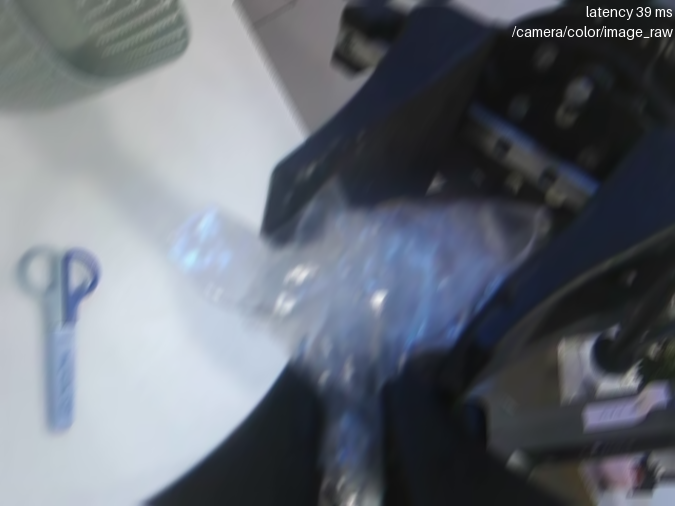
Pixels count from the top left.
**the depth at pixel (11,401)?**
About 0.322 metres.

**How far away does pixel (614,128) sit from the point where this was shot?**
Roughly 0.137 metres.

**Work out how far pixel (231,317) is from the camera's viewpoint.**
It's 0.506 metres away.

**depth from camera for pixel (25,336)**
Maybe 0.339 metres.

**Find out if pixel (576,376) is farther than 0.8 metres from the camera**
Yes

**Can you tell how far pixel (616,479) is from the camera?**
Roughly 1.331 metres.

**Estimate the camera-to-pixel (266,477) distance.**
About 0.067 metres from the camera.

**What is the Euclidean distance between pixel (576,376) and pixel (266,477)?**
~1.816 metres

